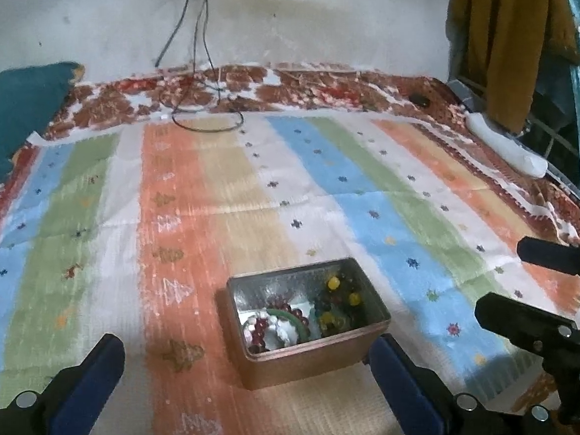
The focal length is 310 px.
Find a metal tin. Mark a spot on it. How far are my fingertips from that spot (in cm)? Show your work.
Where the fingertips would meet: pixel (245, 332), depth ≈ 13.1 cm
Metal tin: pixel (297, 285), depth ≈ 32.7 cm
Ahead = object depth - fingertip depth = 32.7 - 13.1 = 19.6 cm
Right of the fingertips ≈ 5.6 cm
Down from the fingertips ≈ 0.0 cm
Distance = √(ahead² + right² + down²) = √(19.6² + 5.6² + 0.0²) = 20.4 cm
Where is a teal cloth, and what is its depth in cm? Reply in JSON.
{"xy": [19, 101], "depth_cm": 62.8}
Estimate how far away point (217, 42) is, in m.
0.908
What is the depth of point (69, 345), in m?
0.286
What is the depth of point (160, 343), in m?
0.298
